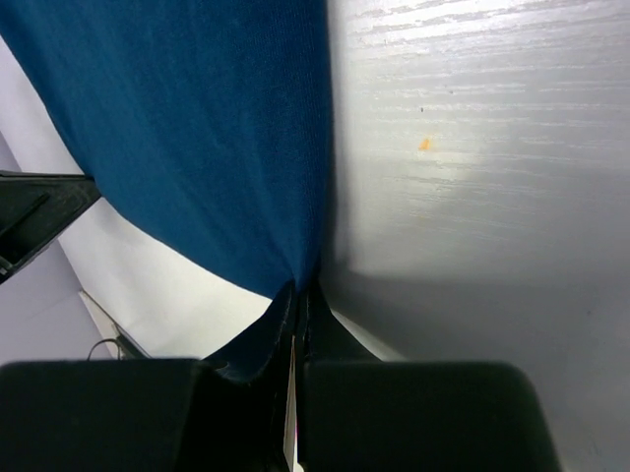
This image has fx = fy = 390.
The distance from the camera to the black bar at pixel <39, 210> is 11 inches.
Seen from the camera, the surface at <271, 259> lies further off than the surface at <400, 346> by about 1 inch.
The vector from the surface at <400, 346> to the black bar at pixel <39, 210> has a length of 10 inches.
Along the camera's viewing axis, the surface at <219, 305> is 9 inches out.
Of the surface at <180, 336> and the surface at <557, 322>, the one farther from the camera is the surface at <180, 336>.
The depth of the surface at <268, 302> minus the depth of the surface at <589, 36> comes out to 5 inches.
